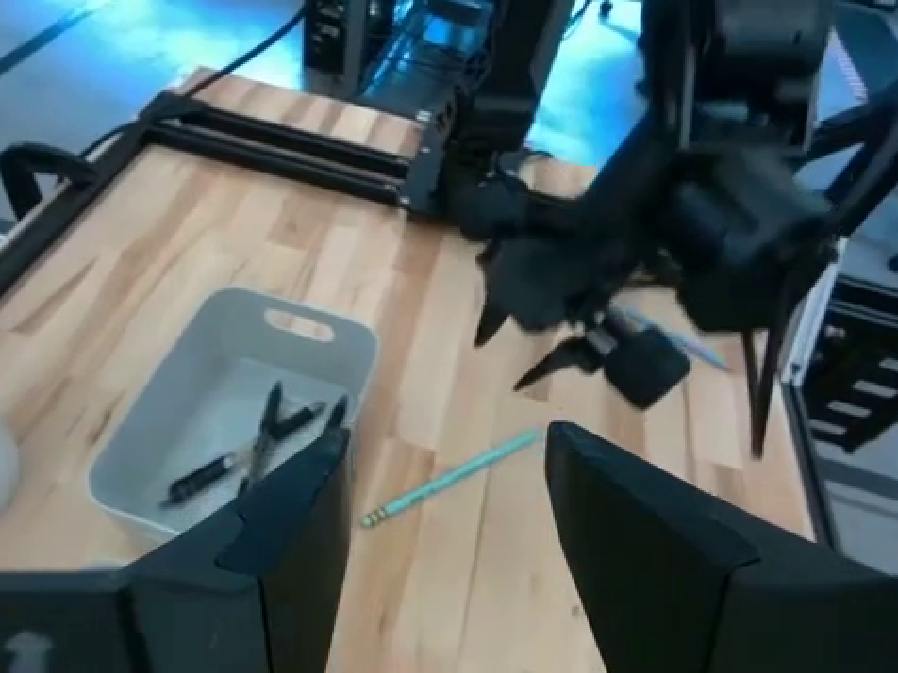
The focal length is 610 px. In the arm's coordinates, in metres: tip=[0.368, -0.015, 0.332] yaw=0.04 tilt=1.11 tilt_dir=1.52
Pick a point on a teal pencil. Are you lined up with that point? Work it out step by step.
Teal pencil: pixel (525, 440)
Spot straight below the gripper: below the image
Error right in the image: about 0.160 m
Error up in the image: about 0.237 m
Image right, in the arm's axes = (cos(yaw), sin(yaw)) = (cos(0.04), sin(0.04)) = (0.999, 0.040)
Image up, in the arm's axes = (-sin(yaw), cos(yaw)) = (-0.040, 0.999)
Move = error right * image right + error up * image up = 0.160 * (0.999, 0.040) + 0.237 * (-0.040, 0.999) = (0.150, 0.243) m
Goal = tip + move = (0.368, -0.015) + (0.150, 0.243) = (0.518, 0.228) m
Distance to move = sqrt(0.150^2 + 0.243^2) = 0.286 m
Lined up (within 0.02 m)? 0.286 >= 0.02, so no
